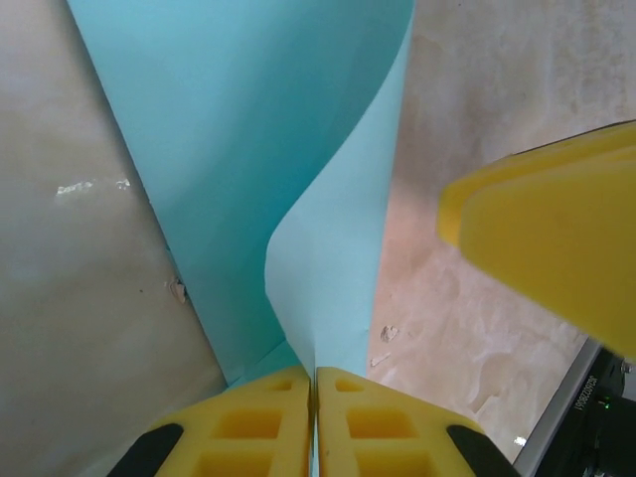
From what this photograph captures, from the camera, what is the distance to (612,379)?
30.4cm

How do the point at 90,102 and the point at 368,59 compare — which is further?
the point at 368,59

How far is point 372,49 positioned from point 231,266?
85mm

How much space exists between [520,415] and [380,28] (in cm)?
23.6

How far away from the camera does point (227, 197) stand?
0.098m

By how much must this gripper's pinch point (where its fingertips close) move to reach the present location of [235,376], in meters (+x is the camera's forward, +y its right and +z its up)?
(0.010, -0.021, -0.002)

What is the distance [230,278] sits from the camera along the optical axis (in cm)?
10.1

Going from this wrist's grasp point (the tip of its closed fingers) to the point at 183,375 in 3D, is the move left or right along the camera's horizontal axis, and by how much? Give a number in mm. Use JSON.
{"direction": "left", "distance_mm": 32}

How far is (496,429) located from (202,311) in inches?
7.89

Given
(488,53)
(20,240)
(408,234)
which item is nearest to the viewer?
(20,240)

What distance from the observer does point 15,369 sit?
0.073 meters

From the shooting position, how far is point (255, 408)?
2.77 inches

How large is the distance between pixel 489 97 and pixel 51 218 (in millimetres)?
182

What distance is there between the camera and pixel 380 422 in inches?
2.81

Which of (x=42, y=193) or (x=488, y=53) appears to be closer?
(x=42, y=193)

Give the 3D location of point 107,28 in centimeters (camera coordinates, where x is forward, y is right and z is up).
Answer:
(7.8, -4.1, 4.3)

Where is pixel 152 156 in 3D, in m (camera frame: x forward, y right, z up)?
(0.086, -0.035, 0.019)

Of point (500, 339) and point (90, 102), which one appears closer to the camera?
point (90, 102)

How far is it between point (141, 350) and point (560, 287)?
85 mm

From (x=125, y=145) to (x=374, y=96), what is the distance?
0.082 m

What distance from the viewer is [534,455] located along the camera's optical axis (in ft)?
0.865

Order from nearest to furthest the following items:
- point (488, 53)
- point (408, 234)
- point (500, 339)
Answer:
1. point (408, 234)
2. point (488, 53)
3. point (500, 339)

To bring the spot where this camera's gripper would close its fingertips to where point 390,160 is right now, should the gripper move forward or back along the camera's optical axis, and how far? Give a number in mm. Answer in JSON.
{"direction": "forward", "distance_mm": 44}

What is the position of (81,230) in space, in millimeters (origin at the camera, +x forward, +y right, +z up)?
(78, -46, 2)

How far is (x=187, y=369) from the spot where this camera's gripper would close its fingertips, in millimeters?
31

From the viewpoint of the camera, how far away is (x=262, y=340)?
10.9 cm

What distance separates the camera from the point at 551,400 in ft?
0.918
